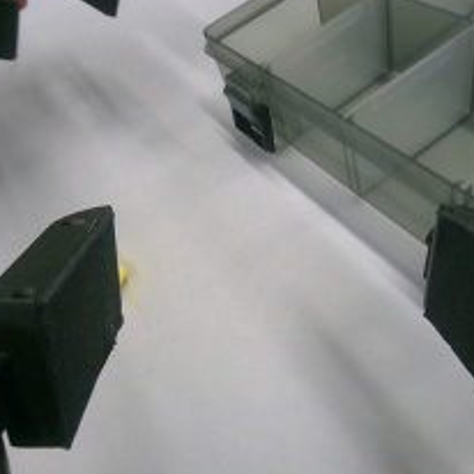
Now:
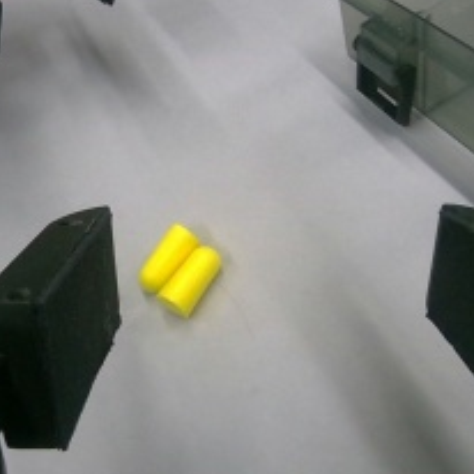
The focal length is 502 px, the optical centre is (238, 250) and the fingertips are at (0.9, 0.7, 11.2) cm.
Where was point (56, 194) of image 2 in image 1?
out of view
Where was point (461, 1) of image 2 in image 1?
[295, 54]
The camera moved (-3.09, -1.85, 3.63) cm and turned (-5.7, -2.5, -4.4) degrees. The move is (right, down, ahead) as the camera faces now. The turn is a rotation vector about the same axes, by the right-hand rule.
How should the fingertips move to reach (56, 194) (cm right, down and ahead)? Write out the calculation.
Match in image 1: out of view, so can't triangulate
Depth ≈ 21.9 cm
Right of the camera = (x − centre x) × depth ÷ focal length = (56 − 238) × 21.9 ÷ 502 = -7.9 cm
Down from the camera = (y − centre y) × depth ÷ focal length = (194 − 250) × 21.9 ÷ 502 = -2.4 cm
From the fingertips = (right, down, depth) − fingertips = (-7.9, -2.4, 21.9) − (0.9, 0.7, 11.2) = (-8.8, -3.1, 10.7) cm
Between the fingers? no
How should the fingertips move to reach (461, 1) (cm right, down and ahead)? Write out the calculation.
Match in image 1: (295, 54)
Lens distortion: small
Corrected for the turn = (295, 54) rotated by (5.7, 2.5, 4.4) degrees = (338, -1)
Disparity in x = 338 − 461 = -123 px
Pixels from centre = 338 − 238 = 100 px
Depth = (focal length × move right − pixels from centre × move ahead) ÷ disparity = (502 × (-3.09) − 100 × 3.63) ÷ (-123) = (-1551.18 − 363) ÷ (-123) = -1914.18 ÷ (-123) = 15.6 cm
Right of the camera = (x − centre x) × depth ÷ focal length = (461 − 238) × 15.6 ÷ 502 = 6.9 cm
Down from the camera = (y − centre y) × depth ÷ focal length = (1 − 250) × 15.6 ÷ 502 = -7.7 cm
From the fingertips = (right, down, depth) − fingertips = (6.9, -7.7, 15.6) − (0.9, 0.7, 11.2) = (6.0, -8.4, 4.4) cm
Between the fingers? no
